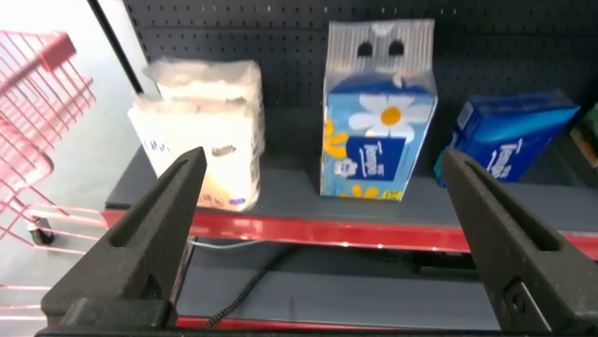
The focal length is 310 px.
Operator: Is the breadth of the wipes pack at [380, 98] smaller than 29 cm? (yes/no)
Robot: Yes
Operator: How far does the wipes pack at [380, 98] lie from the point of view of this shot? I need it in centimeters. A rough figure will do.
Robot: ~37 cm
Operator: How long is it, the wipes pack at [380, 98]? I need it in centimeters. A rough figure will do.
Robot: ~26 cm
